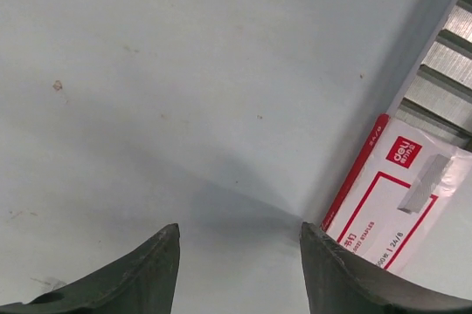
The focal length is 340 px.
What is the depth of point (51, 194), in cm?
16.0
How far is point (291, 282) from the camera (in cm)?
16.4
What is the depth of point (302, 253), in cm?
14.5
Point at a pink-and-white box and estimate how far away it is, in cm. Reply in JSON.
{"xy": [404, 178], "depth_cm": 13.1}
